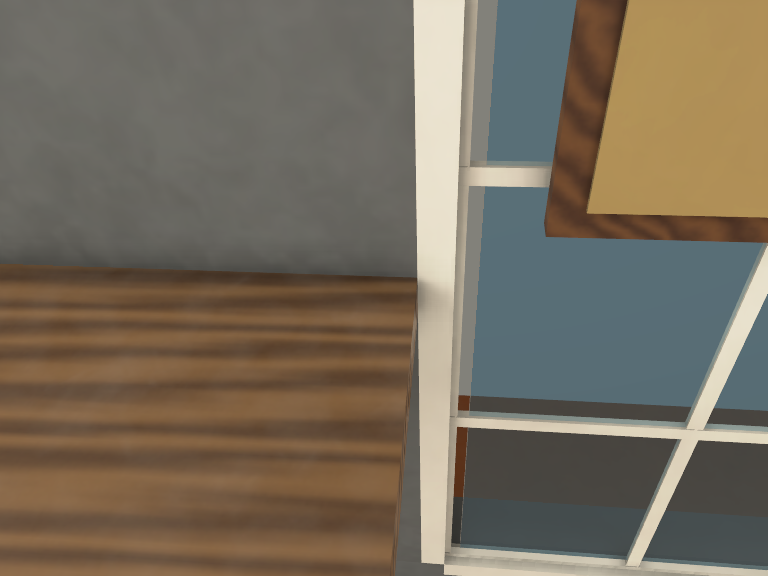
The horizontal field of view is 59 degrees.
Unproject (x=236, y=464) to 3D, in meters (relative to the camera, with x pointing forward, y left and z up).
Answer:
(0.425, 0.093, -0.112)

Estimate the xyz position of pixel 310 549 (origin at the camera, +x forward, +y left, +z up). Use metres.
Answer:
(0.382, 0.042, -0.149)

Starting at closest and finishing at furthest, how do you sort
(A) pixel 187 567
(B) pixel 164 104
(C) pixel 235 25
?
(A) pixel 187 567 → (C) pixel 235 25 → (B) pixel 164 104

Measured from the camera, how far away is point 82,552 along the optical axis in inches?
15.21

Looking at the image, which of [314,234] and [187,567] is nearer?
[187,567]

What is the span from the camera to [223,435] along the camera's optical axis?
44.1 cm

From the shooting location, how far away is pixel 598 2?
14.79 inches

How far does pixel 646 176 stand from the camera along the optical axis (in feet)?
1.46

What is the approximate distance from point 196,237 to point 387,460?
0.24m

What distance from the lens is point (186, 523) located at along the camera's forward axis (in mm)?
397

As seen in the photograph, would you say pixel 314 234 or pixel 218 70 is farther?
pixel 314 234

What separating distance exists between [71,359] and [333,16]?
0.31 metres

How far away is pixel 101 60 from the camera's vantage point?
1.453ft

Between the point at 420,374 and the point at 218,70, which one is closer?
the point at 218,70

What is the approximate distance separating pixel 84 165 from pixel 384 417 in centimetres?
29.2

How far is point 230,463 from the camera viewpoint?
426 millimetres

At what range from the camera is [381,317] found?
0.52 m

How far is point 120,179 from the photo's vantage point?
508 mm

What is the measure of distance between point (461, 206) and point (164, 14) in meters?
0.24

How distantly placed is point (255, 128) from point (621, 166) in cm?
24.8

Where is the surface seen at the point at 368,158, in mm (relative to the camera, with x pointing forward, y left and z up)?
(474, 11, 91)

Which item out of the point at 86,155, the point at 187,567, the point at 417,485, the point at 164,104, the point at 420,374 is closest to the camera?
the point at 187,567

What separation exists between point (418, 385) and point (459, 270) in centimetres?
14.1
